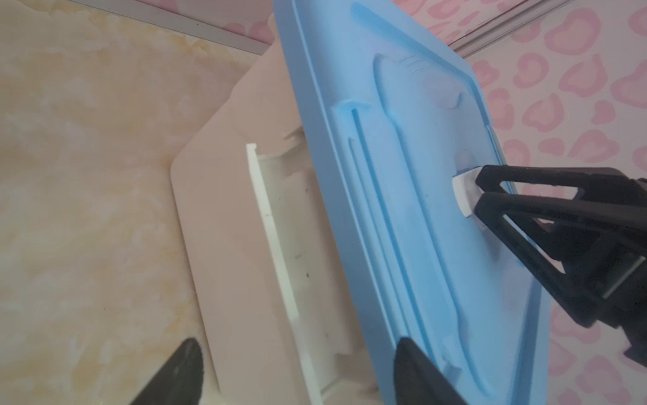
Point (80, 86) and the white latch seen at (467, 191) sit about 27.5 cm from each other.
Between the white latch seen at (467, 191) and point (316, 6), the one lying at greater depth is the white latch seen at (467, 191).
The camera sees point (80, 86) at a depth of 20.2 cm.
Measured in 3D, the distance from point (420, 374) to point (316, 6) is 11.7 cm.
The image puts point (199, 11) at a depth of 31.3 cm.
